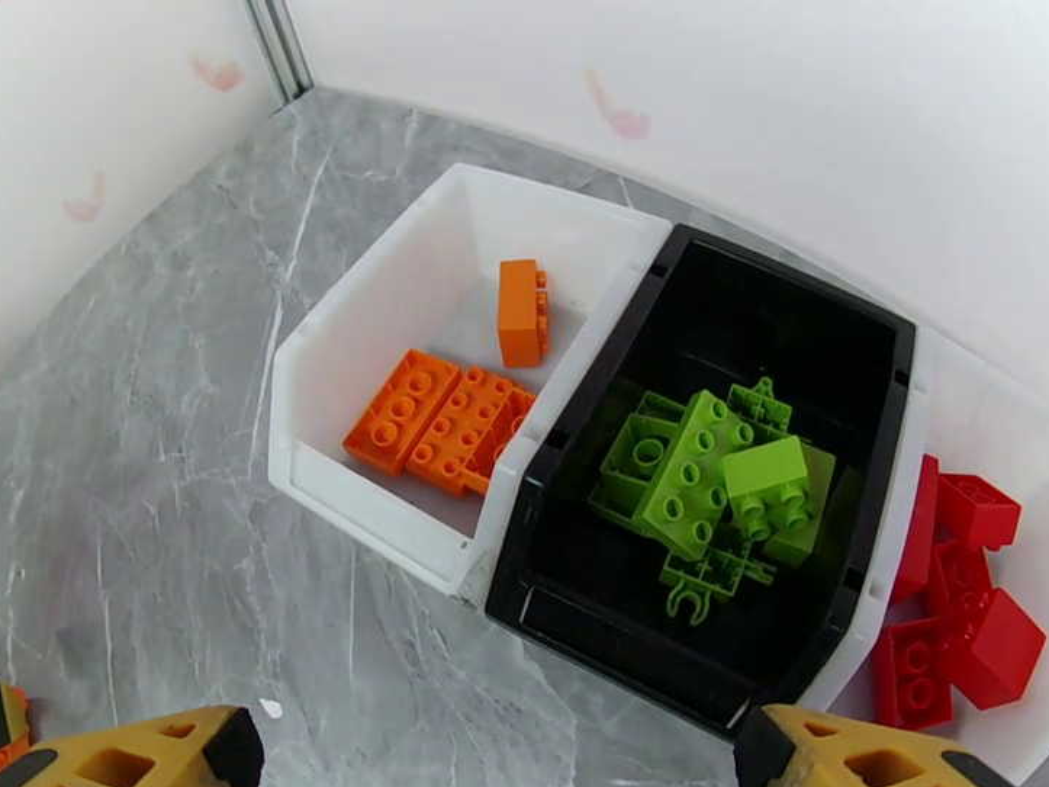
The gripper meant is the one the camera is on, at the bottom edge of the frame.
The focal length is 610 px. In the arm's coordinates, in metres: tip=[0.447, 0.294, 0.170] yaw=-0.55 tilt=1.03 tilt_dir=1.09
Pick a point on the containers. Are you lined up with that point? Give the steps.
Containers: pixel (376, 516)
Spot straight below the gripper: (543, 766)
Offset right in the image ≈ -0.063 m
Offset up in the image ≈ 0.100 m
Image right, in the arm's axes = (cos(yaw), sin(yaw)) = (cos(-0.55), sin(-0.55)) = (0.853, -0.523)
Image up, in the arm's axes = (-sin(yaw), cos(yaw)) = (0.523, 0.853)
Move = offset right × image right + offset up × image up = -0.063 × (0.853, -0.523) + 0.100 × (0.523, 0.853) = (-0.001, 0.118) m
New position = tip + move = (0.447, 0.294) + (-0.001, 0.118) = (0.446, 0.412) m
Distance to move = √((-0.001)² + 0.118²) = 0.118 m
Lined up (within 0.02 m)? 0.118 ≥ 0.02, so no
